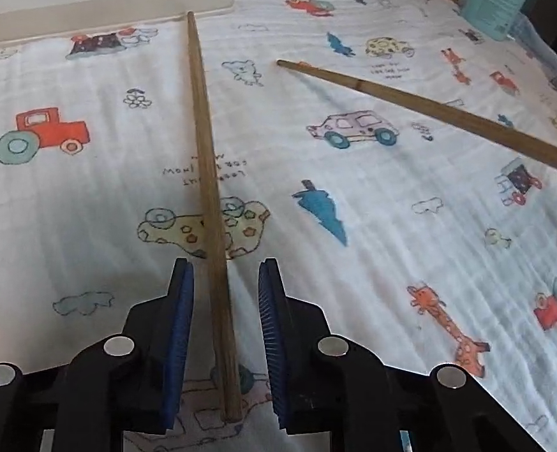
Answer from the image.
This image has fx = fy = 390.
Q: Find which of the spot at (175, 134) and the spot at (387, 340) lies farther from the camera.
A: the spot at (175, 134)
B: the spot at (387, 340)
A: A
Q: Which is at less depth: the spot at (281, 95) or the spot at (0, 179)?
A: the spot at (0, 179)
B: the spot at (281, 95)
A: A
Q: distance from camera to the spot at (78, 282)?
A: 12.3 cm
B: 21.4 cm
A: A
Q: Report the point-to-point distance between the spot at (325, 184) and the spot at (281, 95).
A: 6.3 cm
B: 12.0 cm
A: A
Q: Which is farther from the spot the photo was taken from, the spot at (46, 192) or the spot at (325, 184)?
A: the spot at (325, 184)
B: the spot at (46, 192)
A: A
